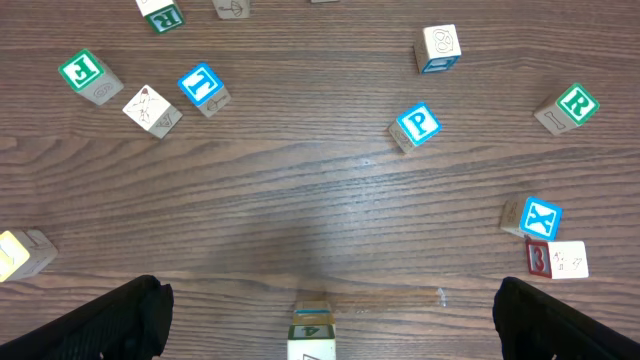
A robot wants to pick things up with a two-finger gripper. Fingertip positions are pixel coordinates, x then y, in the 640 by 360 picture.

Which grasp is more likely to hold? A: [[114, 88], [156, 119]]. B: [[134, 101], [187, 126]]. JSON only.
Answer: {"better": "B", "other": "finger_hits_object"}

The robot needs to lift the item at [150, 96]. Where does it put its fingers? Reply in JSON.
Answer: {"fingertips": [[136, 82], [187, 146]]}

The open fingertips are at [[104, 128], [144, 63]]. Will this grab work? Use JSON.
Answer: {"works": false, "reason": "slips"}

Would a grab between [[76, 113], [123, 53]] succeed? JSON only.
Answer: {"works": true}

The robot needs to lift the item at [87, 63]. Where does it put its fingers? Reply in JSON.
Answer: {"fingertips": [[76, 100], [123, 64]]}

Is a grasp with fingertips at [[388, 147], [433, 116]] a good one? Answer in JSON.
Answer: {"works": true}

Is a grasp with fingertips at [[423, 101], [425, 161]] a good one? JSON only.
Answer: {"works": true}

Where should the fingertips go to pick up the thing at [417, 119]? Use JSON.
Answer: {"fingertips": [[396, 110], [426, 153]]}

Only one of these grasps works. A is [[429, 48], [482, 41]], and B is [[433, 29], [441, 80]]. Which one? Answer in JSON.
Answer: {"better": "B", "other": "finger_hits_object"}

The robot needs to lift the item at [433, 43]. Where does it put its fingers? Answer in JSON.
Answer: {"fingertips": [[397, 54], [466, 49]]}

